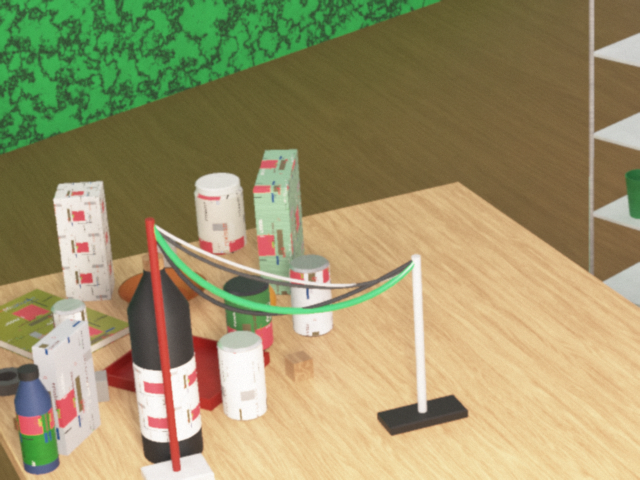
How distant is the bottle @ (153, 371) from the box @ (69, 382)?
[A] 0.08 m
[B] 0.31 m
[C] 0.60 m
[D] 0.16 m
D
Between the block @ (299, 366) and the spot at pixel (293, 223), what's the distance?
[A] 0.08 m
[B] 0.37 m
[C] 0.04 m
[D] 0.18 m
B
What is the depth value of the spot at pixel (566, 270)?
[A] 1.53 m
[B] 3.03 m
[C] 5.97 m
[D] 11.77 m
B
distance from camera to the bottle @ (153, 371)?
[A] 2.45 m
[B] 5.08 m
A
